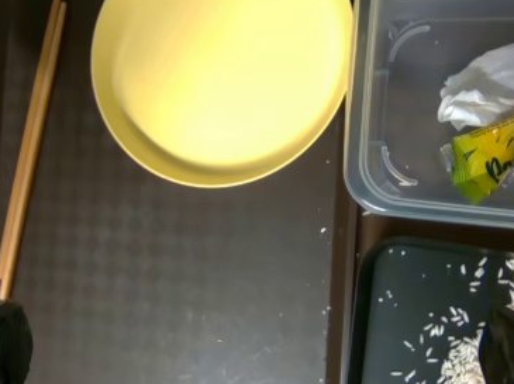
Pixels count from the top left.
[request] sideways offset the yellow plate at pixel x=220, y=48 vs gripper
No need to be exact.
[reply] left: 2 cm
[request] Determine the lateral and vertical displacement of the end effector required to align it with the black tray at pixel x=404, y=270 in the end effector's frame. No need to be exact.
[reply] right: 10 cm / down: 10 cm
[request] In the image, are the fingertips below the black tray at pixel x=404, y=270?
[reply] yes
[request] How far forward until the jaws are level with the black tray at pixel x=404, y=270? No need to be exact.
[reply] around 17 cm
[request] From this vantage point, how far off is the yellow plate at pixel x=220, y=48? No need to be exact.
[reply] around 32 cm
